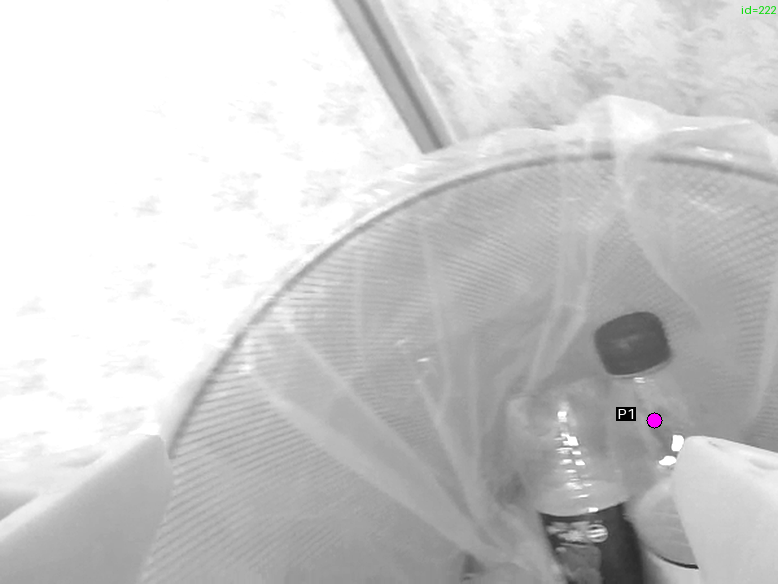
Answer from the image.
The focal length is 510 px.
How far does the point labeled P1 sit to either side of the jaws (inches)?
Right: 4.4 inches.
